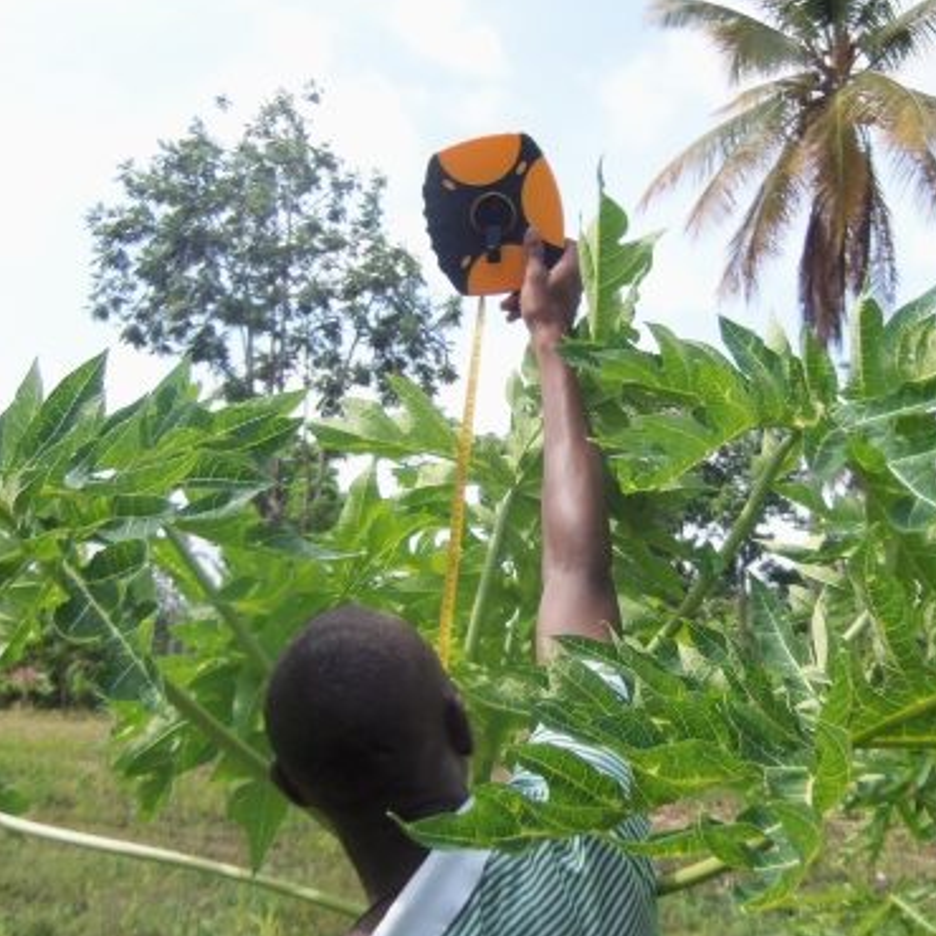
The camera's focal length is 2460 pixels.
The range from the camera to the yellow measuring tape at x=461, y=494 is 276.8 cm.
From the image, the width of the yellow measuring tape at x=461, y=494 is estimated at 1.4 cm.
